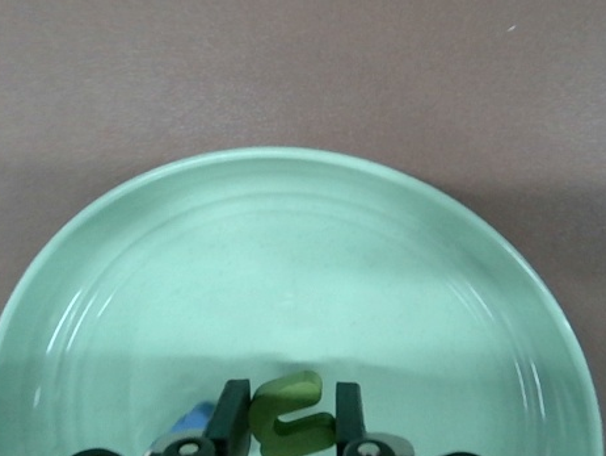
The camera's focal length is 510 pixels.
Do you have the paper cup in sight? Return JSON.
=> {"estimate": false}
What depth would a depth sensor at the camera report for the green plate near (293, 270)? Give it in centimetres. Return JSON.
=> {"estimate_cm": 17.5}
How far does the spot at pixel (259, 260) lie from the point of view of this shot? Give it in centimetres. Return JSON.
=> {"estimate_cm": 17.6}
